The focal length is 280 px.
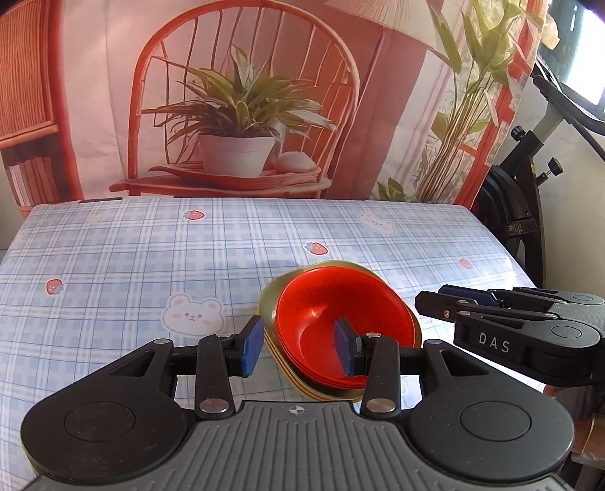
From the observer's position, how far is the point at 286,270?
1.150 feet

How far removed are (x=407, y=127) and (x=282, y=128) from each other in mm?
283

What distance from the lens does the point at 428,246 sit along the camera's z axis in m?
0.449

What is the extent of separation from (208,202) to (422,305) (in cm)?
35.1

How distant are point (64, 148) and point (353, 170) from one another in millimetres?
611

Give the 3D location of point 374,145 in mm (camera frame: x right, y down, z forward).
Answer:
(171, -240, 568)

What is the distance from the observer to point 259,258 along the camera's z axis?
357mm

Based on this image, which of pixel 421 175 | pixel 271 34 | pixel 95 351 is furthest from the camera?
pixel 421 175

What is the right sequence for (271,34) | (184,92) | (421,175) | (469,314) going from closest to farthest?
1. (469,314)
2. (271,34)
3. (184,92)
4. (421,175)

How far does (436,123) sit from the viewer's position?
54.6 centimetres

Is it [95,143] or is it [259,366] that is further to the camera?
[95,143]

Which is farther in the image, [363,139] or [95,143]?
[363,139]

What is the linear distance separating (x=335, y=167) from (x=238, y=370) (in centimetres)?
56.2

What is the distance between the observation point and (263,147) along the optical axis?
1.645 feet

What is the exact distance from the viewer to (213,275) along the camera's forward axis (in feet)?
1.060

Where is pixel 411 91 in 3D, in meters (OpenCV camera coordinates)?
(0.237, -0.338, 0.474)

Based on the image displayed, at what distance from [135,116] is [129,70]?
0.286 feet

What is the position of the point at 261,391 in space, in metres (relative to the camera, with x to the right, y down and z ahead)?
(-0.032, 0.124, 0.237)

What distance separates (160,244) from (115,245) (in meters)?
0.066

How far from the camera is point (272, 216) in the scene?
1.399 ft

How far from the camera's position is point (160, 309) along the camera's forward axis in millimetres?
274

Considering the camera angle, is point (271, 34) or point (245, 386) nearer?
point (245, 386)

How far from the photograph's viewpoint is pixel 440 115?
53.0 cm
